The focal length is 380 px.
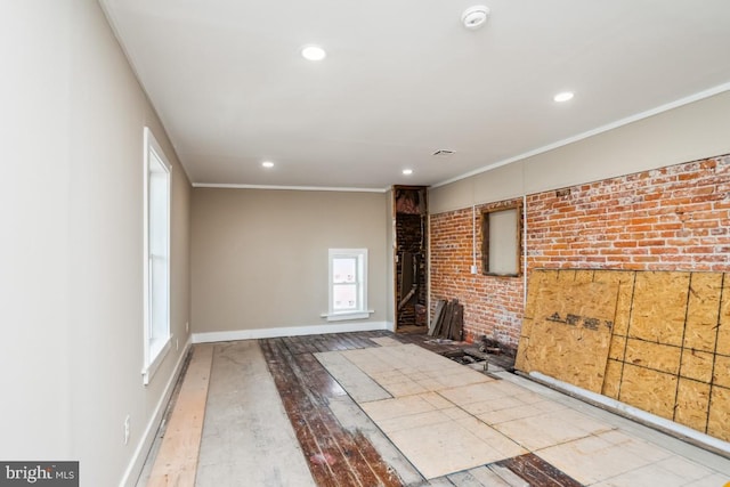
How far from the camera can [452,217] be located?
623 centimetres

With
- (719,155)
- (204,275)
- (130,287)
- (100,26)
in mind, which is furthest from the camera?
(204,275)

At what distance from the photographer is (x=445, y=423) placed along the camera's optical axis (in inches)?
121

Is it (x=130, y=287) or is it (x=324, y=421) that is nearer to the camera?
(x=130, y=287)

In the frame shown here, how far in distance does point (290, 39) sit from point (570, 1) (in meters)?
1.47

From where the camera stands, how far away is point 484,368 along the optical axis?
4.43 meters

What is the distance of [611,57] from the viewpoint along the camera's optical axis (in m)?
2.44

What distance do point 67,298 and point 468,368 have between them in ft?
13.2

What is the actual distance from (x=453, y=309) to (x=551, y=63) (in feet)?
14.0

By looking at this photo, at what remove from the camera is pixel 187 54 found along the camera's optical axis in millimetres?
2340

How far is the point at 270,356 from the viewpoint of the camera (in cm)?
524

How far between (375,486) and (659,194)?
10.7ft

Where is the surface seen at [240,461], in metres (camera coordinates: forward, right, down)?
(2.57, -0.84, 1.47)

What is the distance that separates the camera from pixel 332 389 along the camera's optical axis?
392 cm

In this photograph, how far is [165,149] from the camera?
3.71 m

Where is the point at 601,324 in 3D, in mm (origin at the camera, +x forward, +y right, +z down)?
(3582, 2217, 759)

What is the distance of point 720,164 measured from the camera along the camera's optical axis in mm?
2895

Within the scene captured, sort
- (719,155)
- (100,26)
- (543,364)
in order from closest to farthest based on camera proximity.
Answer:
(100,26), (719,155), (543,364)

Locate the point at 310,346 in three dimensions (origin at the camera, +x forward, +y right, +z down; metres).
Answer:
(5.84, -0.83, 1.57)

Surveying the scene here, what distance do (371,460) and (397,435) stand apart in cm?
38

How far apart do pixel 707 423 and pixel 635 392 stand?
20.1 inches

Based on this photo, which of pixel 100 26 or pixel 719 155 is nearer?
pixel 100 26

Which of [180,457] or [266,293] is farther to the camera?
[266,293]
